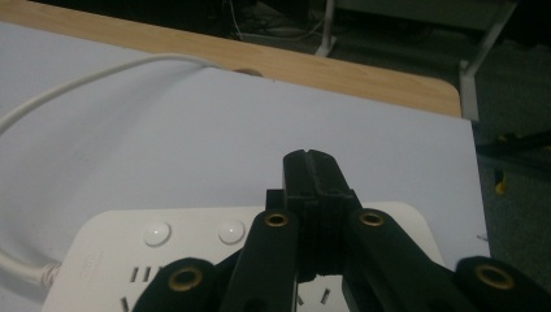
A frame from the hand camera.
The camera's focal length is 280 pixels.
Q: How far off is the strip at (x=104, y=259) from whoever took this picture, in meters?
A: about 0.148 m
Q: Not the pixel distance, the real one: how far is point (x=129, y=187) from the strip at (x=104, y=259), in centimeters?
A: about 7.7 cm
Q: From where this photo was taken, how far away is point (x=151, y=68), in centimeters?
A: about 32.4 cm
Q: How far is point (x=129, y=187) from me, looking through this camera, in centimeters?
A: about 21.5 cm
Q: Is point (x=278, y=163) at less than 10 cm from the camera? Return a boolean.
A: false
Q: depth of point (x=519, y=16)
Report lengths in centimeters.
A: about 153.5 cm
